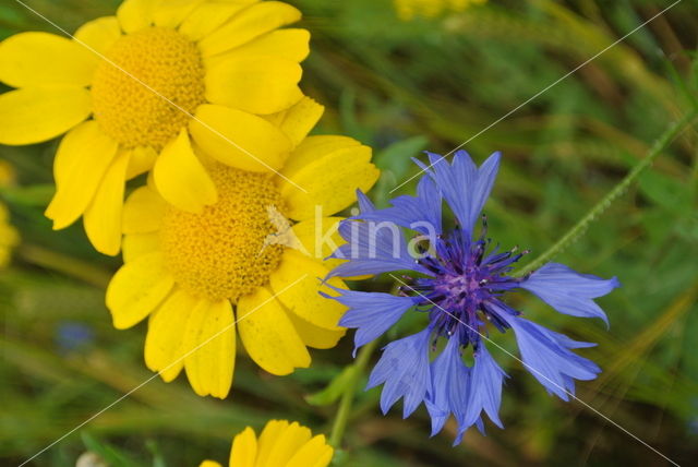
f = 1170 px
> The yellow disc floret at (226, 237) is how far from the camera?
0.163m
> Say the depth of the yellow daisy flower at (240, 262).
0.163m
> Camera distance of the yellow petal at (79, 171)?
0.168m
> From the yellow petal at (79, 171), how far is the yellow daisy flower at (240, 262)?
0.028m
